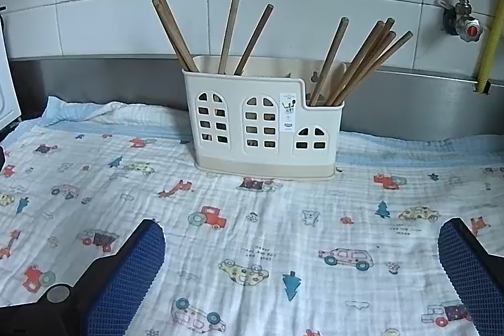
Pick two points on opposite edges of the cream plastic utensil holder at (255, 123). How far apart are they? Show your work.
Real size ≈ 18.7 cm
Edge pixels: (190, 113), (340, 122)
Apparent size = √((340 - 190)² + (122 - 113)²) = 150 px
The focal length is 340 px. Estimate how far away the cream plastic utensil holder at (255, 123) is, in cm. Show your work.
Distance from the camera = focal length × real size / apparent size = 340 × 18.7 / 150 = 42.4 cm
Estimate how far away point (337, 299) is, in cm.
28.4
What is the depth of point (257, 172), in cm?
44.2
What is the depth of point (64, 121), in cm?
53.9
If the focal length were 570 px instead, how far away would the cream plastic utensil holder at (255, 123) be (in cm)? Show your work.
Distance from the camera = focal length × real size / apparent size = 570 × 18.7 / 150 = 71.1 cm
